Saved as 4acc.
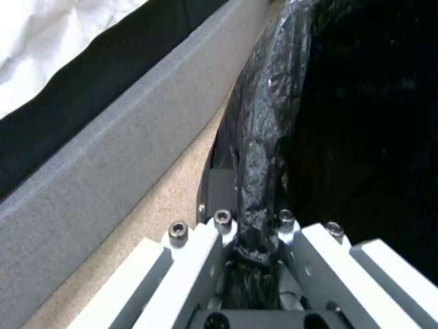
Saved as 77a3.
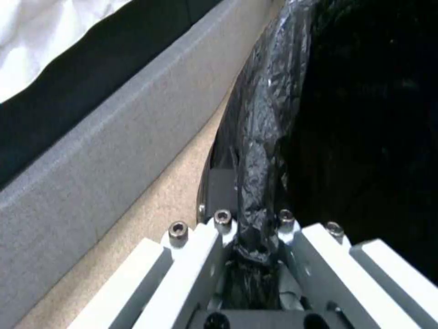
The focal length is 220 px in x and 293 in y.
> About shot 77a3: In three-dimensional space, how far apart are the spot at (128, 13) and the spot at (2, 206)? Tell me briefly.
Looks like 30 centimetres.
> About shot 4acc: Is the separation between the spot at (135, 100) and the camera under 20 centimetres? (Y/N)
N
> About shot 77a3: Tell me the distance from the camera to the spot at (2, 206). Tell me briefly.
31 centimetres from the camera.
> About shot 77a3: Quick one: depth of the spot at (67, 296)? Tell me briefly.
Depth: 41 centimetres.
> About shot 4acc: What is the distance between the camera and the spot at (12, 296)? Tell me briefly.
About 37 centimetres.
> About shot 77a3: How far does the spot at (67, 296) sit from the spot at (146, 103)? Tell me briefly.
About 31 centimetres apart.
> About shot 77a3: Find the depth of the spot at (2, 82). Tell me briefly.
Somewhere near 26 centimetres.
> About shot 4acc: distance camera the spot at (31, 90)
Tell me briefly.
Around 29 centimetres.
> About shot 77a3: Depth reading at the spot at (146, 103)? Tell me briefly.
That's 44 centimetres.
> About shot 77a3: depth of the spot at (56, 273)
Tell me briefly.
Roughly 41 centimetres from the viewpoint.
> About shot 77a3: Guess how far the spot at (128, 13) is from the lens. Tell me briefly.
Its depth is about 39 centimetres.
